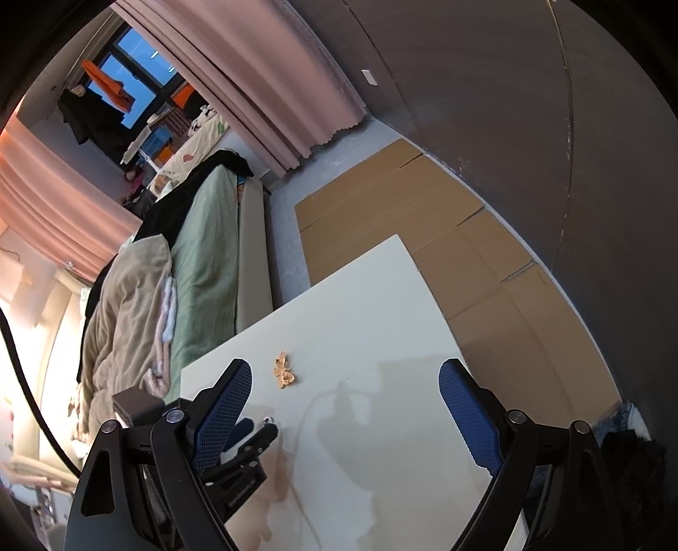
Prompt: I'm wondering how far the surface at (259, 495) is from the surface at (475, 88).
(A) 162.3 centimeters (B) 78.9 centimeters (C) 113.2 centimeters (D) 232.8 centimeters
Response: B

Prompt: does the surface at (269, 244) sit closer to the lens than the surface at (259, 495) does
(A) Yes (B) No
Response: B

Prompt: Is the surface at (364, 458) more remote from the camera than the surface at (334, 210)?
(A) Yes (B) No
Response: B

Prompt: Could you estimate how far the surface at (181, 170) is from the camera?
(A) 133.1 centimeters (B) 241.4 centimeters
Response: A

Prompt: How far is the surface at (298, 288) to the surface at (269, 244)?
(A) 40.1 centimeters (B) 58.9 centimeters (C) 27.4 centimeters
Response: A

